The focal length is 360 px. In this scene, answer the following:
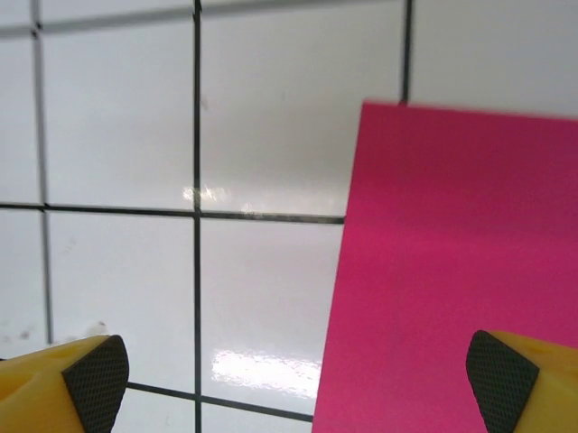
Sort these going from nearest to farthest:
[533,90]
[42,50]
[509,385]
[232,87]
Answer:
1. [509,385]
2. [533,90]
3. [232,87]
4. [42,50]

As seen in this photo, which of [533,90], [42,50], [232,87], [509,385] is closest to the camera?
[509,385]

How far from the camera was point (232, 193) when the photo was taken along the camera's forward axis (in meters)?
0.178

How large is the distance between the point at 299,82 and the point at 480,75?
0.077 metres

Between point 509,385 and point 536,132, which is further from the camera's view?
point 536,132

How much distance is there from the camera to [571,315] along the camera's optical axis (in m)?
0.146

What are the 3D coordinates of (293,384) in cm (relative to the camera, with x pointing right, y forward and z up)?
(0.3, 17.9, -8.3)

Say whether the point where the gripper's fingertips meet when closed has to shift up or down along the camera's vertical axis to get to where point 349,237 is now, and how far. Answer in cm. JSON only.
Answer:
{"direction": "up", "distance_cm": 2.6}

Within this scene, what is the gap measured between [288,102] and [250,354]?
127 mm

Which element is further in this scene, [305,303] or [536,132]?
[305,303]

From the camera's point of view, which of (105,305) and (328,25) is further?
(105,305)

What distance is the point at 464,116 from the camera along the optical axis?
0.149 metres

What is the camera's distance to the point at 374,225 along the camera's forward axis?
16.2 centimetres

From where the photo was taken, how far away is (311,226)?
17.0 centimetres

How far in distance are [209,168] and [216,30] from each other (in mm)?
67

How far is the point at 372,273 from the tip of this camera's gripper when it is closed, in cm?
8.1

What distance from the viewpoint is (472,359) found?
9.0cm

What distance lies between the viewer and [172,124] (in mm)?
183

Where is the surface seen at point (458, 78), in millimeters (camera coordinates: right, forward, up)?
(71, 148, 59)

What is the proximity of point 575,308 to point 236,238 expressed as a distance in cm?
15.1

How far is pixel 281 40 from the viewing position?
165 mm

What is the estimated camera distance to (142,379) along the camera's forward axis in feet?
0.662

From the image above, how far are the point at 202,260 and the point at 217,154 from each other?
55 millimetres

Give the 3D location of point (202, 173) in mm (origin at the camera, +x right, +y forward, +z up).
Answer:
(-44, 181, 24)

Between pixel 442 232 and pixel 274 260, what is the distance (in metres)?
0.079

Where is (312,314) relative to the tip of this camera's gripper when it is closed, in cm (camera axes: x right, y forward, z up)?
(0.9, 8.0, -1.1)

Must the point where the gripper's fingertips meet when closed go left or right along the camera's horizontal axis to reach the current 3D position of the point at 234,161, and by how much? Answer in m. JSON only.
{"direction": "left", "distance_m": 0.029}
